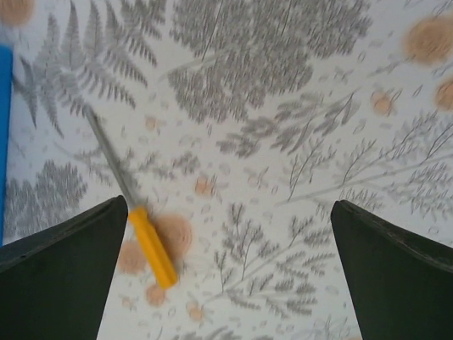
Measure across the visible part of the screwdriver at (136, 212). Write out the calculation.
Physical span ≈ 16.2 cm
Endpoints: (86, 106), (171, 286)
Apparent span = sqrt((171 - 86)^2 + (286 - 106)^2) = 199 px
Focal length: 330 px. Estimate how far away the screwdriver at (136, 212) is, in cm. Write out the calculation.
Depth = focal length * physical span / apparent span = 330 * 16.2 / 199 = 26.9 cm
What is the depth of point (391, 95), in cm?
23.1
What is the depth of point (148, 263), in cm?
28.3
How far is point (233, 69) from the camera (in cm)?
24.9
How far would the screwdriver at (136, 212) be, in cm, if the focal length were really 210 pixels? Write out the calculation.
Depth = focal length * physical span / apparent span = 210 * 16.2 / 199 = 17.1 cm
